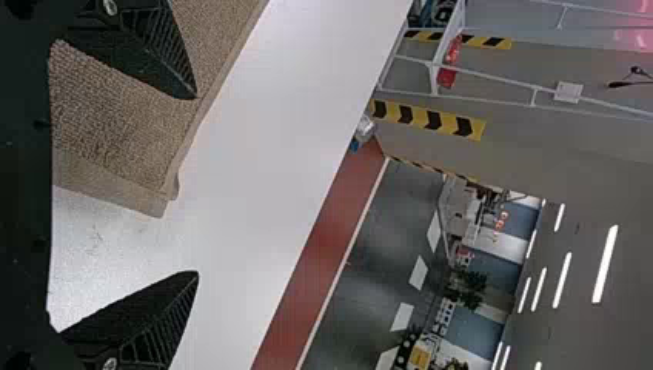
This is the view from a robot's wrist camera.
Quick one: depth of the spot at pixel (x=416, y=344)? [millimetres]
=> 7732 millimetres.
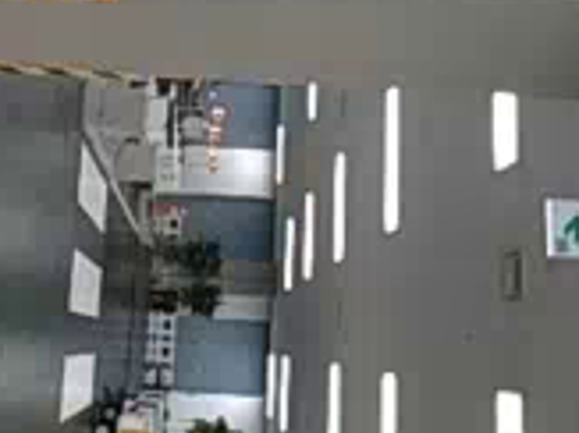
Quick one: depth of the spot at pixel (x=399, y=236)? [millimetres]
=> 6505 millimetres.
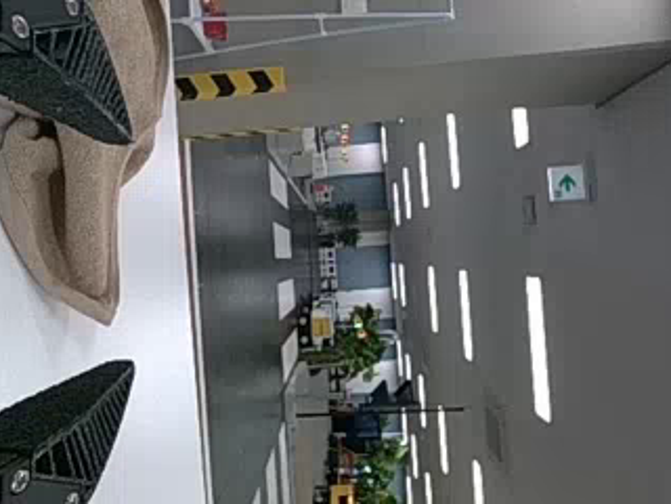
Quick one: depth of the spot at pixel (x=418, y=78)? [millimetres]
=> 2303 millimetres.
